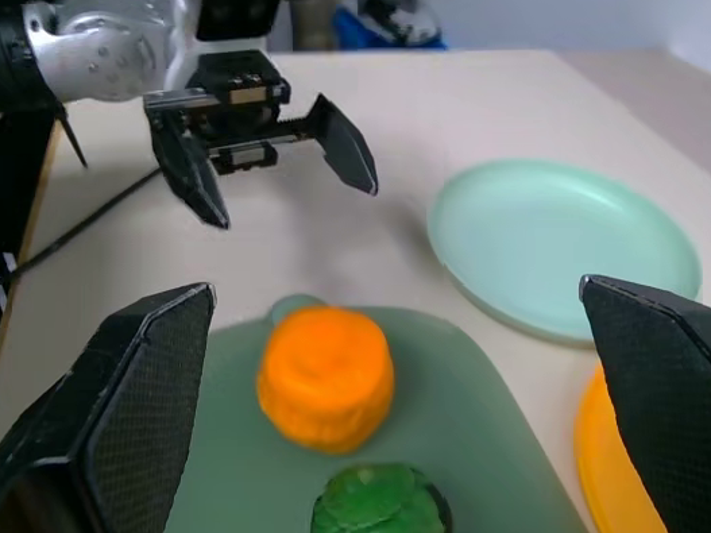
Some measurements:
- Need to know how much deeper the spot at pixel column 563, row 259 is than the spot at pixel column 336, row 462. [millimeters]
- It's 127 mm farther away.
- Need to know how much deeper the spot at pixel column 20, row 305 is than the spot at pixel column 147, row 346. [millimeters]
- It's 269 mm farther away.
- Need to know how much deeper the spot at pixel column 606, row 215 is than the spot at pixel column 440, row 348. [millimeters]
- It's 113 mm farther away.
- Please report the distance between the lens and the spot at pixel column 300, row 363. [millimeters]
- About 250 mm.
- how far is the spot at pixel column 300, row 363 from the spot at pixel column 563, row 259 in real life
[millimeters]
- The distance is about 242 mm.
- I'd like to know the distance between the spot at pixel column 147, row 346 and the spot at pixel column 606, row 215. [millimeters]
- Just about 445 mm.
